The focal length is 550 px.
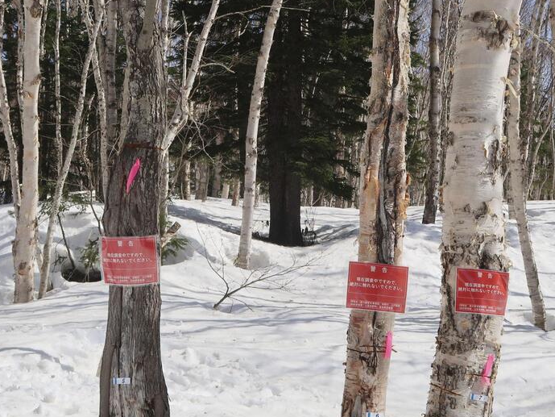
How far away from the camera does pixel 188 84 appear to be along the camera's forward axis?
7.64 meters

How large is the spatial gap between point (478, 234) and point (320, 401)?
9.34 feet

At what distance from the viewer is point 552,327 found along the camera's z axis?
7704mm

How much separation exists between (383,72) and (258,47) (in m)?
9.43

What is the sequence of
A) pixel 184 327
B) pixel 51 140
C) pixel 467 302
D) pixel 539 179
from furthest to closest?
1. pixel 539 179
2. pixel 51 140
3. pixel 184 327
4. pixel 467 302

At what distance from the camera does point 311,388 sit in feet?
16.5

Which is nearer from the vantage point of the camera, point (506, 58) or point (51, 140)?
point (506, 58)

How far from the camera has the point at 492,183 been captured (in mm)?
2463

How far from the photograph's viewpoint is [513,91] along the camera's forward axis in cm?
264

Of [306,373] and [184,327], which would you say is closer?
[306,373]

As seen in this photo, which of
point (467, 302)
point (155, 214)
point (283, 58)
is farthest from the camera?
point (283, 58)

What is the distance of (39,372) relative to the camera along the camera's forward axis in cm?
485

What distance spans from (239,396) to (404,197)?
2704mm

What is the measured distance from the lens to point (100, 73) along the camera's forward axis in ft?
33.4

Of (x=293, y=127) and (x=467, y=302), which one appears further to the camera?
(x=293, y=127)

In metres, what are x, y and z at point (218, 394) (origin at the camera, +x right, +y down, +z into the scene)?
(-0.51, 1.63, 4.85)

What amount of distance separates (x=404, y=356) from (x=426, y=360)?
225 millimetres

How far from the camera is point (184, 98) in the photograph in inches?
294

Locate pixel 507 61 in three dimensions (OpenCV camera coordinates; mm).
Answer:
(1065, -678, 2522)

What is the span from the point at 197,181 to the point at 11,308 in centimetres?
2116

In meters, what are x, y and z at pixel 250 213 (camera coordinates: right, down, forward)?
(-0.48, 0.09, 10.04)

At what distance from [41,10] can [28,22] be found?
0.23 m

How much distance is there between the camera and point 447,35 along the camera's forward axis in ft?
58.5
